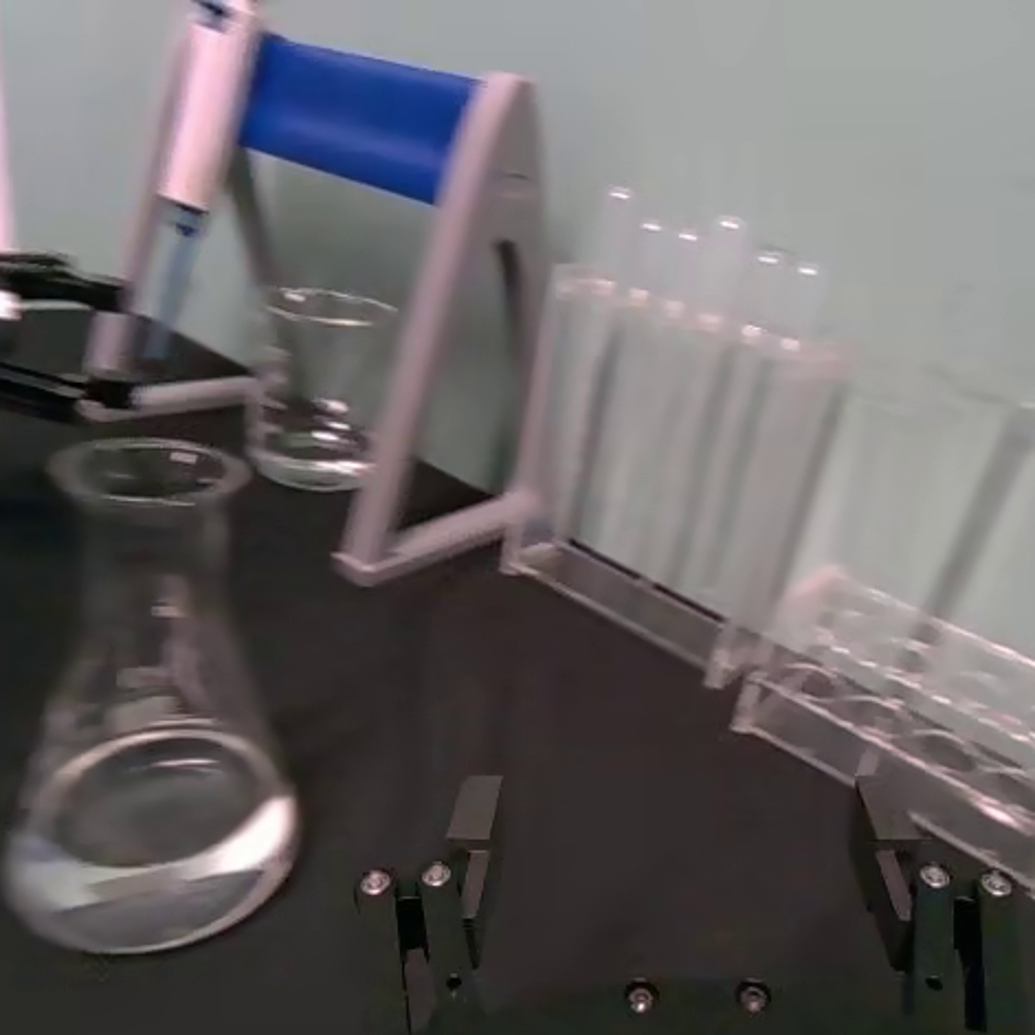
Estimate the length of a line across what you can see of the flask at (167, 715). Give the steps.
Real size ≈ 15.7 cm
Edge pixels: (138, 952), (202, 444)
Size in pixels = √((202 − 138)² + (952 − 444)²) = 512 px
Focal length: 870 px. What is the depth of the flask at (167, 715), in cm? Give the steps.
Distance = focal length × real size ÷ size in pixels = 870 × 15.7 ÷ 512 = 26.7 cm
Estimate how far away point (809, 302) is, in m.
0.415
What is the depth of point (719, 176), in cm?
47.3
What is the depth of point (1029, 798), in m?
0.420
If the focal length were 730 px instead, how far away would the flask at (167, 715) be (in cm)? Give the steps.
Distance = focal length × real size ÷ size in pixels = 730 × 15.7 ÷ 512 = 22.4 cm
